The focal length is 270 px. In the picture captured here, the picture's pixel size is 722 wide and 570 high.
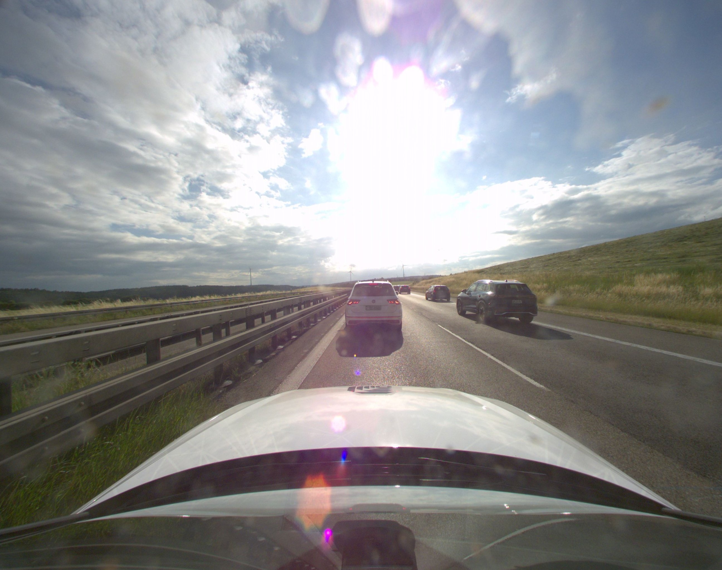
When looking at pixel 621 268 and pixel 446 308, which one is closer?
pixel 446 308

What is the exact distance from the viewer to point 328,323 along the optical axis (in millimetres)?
10687

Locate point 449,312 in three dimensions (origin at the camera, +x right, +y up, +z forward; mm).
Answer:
(4301, -1502, 14003)

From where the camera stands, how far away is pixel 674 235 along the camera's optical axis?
5037 cm

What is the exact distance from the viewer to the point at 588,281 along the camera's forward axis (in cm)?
2693

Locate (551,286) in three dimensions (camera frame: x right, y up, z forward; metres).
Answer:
(20.52, -0.33, 29.88)

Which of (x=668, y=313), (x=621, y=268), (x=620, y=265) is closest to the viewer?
(x=668, y=313)

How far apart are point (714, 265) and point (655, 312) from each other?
19.9 metres

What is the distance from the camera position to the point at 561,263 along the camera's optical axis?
51.5 m

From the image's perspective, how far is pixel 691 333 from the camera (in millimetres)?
7882

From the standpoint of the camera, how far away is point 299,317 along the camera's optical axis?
8409 mm

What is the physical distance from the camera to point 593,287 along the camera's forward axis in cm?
2410

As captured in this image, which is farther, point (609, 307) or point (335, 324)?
point (609, 307)

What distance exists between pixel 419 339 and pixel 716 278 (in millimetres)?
23941

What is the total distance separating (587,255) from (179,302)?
6916 cm

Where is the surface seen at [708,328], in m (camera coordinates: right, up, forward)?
(11.24, -1.46, 8.86)

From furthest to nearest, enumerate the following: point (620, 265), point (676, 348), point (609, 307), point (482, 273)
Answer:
point (482, 273)
point (620, 265)
point (609, 307)
point (676, 348)

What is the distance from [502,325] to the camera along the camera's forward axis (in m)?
9.57

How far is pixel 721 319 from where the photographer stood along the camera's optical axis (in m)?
9.67

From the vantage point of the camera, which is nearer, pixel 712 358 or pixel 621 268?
pixel 712 358

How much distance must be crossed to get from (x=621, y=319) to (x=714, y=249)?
33.4 meters

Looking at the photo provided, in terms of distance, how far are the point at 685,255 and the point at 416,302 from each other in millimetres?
32339

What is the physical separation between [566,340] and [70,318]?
2258 cm
